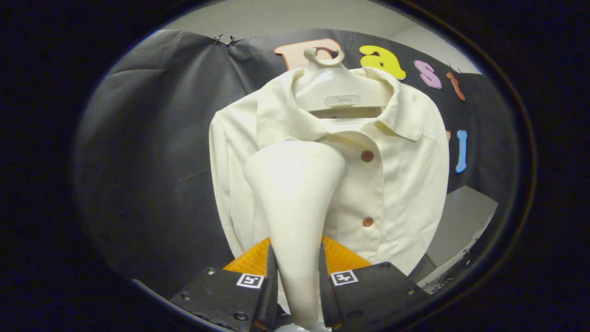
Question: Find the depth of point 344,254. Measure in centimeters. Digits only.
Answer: 9.4

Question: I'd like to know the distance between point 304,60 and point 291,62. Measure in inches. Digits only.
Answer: 2.0

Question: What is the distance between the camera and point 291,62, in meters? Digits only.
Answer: 0.426

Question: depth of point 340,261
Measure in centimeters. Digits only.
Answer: 8.3

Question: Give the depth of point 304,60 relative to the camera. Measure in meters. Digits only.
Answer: 0.414

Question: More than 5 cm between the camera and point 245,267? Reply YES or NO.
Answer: YES

